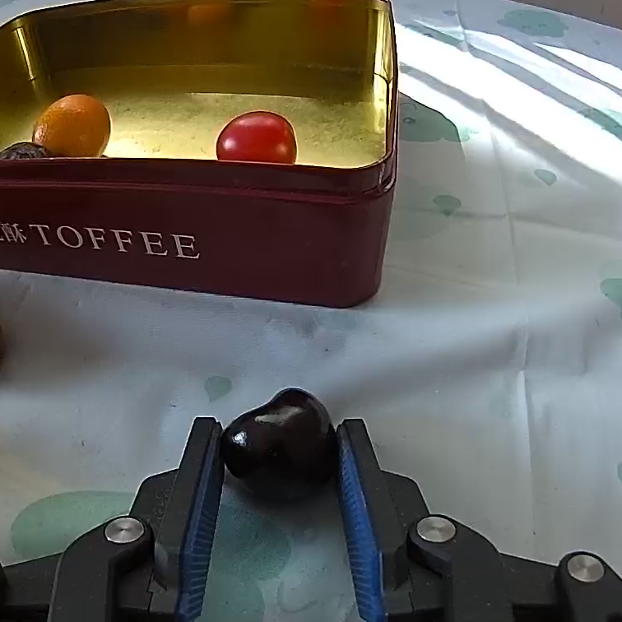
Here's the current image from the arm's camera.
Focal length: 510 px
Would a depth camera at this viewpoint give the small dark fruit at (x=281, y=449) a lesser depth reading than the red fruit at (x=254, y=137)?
yes
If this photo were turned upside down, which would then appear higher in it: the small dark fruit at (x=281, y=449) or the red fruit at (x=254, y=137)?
the small dark fruit
